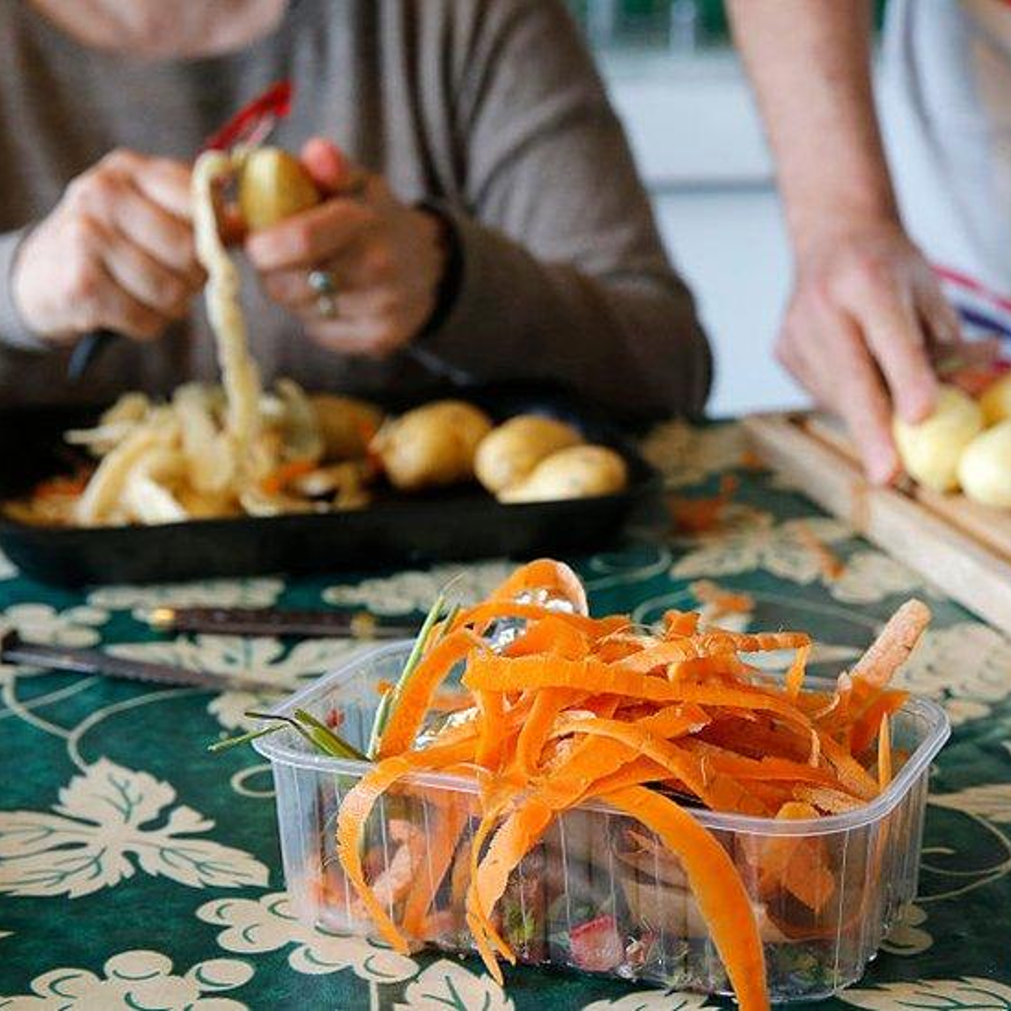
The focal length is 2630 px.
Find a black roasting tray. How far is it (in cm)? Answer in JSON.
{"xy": [282, 536], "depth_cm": 110.7}
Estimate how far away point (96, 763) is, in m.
0.931
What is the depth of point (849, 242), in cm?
129.1
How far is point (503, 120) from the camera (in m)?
1.474
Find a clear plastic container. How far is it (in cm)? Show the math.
Position in the image: (603, 864)
Edges: (282, 825), (912, 897)
Apparent span = √((912 - 282)² + (897 - 825)²) = 634 px
Physical span ≈ 19.2 cm
Depth = focal length · physical span / apparent span = 2630 · 19.2 / 634 = 79.6 cm
